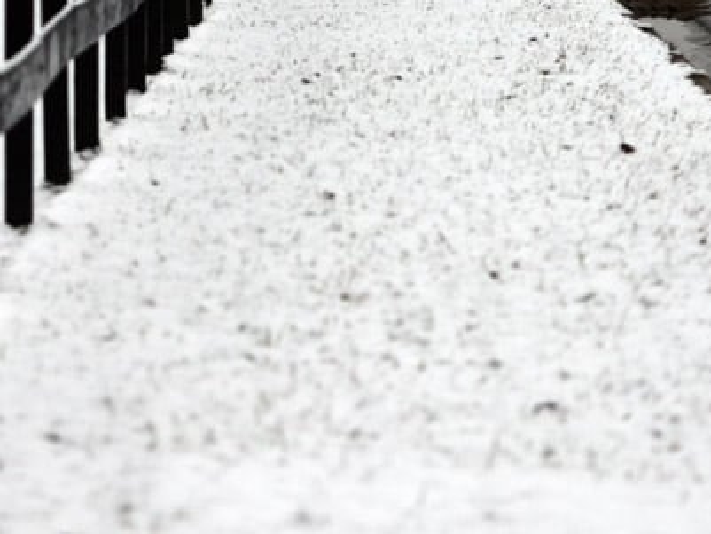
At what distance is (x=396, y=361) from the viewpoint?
22.3 feet

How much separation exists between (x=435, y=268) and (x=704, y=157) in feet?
8.50

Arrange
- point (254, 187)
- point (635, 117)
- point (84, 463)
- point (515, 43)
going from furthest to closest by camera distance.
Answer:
point (515, 43), point (635, 117), point (254, 187), point (84, 463)

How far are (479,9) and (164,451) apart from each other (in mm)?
10136

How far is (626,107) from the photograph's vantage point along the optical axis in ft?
38.2

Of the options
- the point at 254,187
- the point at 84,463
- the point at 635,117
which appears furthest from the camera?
the point at 635,117

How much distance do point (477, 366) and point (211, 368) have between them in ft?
2.37

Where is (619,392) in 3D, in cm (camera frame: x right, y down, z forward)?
(68, 32, 652)

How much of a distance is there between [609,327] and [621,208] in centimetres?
198

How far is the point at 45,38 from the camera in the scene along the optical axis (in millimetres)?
8296

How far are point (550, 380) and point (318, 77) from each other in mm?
5882

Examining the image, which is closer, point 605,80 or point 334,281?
point 334,281

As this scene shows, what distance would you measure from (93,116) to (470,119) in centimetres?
186

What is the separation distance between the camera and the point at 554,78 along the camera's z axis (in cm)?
1255

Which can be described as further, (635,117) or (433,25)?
(433,25)

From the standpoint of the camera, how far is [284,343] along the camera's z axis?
22.7 ft

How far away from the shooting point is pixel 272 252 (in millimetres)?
8137

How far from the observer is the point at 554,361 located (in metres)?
6.87

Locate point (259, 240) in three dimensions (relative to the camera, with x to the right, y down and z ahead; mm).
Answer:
(-319, -89, 8343)

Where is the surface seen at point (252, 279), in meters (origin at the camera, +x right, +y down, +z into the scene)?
(-0.32, 0.04, 7.74)

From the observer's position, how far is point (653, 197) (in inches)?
370

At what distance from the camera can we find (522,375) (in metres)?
6.70
